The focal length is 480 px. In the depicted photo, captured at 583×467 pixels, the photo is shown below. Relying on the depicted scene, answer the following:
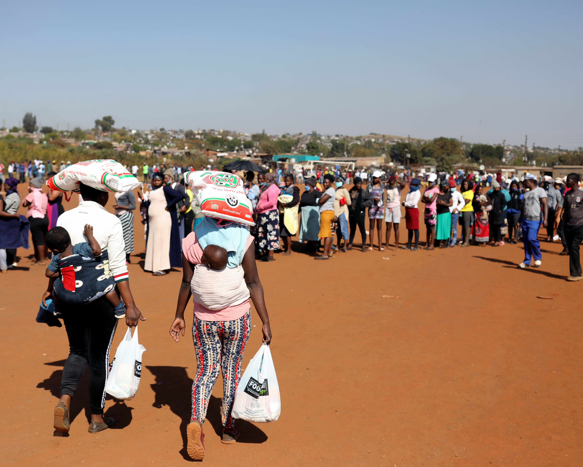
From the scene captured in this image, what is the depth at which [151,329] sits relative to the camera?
6453 millimetres

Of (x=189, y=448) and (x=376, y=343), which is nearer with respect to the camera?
(x=189, y=448)

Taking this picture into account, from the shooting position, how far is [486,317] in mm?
7297

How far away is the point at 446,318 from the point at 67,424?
5.41 m

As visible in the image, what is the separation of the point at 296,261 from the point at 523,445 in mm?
7813

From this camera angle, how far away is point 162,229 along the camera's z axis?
9.50 metres

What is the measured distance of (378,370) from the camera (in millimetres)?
5355

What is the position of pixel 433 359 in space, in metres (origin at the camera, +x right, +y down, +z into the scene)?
(1.69, 1.49, 5.67)

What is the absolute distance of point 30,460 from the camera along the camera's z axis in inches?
137

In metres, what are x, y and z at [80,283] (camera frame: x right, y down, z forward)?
(-1.57, 0.37, 3.54)

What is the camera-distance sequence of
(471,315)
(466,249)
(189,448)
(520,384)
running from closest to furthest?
1. (189,448)
2. (520,384)
3. (471,315)
4. (466,249)

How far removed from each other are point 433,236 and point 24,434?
37.2ft

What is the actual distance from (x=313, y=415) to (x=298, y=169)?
160ft

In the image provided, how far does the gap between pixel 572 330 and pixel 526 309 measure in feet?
3.26

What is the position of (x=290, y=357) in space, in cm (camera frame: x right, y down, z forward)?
(-2, 147, 568)

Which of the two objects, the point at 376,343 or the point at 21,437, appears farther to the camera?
the point at 376,343

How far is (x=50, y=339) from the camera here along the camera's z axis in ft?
20.0

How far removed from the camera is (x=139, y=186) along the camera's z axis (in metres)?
4.41

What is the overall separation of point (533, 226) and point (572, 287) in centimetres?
155

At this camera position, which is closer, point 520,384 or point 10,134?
point 520,384

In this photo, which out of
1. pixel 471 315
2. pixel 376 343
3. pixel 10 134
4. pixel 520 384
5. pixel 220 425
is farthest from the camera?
pixel 10 134

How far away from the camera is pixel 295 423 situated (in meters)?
4.19

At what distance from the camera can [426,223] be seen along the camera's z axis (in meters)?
13.2
